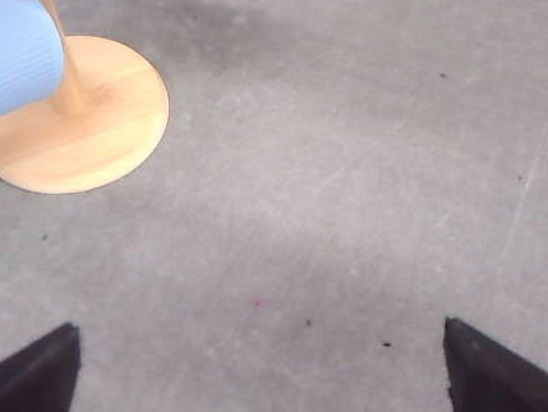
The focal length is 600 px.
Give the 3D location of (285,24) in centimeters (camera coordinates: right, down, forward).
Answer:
(1.1, -16.4, 54.0)

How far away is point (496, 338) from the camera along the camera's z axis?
407mm

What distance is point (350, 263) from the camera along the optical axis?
1.404 feet

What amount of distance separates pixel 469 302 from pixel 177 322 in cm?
20.0

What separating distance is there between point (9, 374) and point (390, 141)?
0.415 m

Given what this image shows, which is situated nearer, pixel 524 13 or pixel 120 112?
pixel 120 112

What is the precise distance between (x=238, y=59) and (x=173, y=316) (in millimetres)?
235

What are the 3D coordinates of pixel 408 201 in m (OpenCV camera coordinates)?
(0.101, -0.004, 0.455)

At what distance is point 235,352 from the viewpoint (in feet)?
1.289

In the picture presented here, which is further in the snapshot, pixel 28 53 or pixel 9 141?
pixel 9 141

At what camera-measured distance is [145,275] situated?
0.416 m

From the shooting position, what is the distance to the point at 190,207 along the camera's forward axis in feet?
1.456

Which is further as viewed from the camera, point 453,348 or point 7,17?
point 7,17

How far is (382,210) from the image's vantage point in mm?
450

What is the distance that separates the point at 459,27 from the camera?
1.799 ft

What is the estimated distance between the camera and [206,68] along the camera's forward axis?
0.511 m

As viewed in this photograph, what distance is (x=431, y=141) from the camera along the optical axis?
0.484 meters

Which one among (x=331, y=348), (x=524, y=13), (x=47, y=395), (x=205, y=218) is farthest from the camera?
(x=524, y=13)

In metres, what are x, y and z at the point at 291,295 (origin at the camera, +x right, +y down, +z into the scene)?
(0.012, 0.062, 0.414)

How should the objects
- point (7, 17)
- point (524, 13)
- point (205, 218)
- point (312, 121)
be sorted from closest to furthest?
point (7, 17) < point (205, 218) < point (312, 121) < point (524, 13)

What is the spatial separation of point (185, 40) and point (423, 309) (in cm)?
30.3

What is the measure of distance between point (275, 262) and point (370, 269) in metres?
0.068

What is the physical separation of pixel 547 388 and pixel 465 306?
0.335 meters
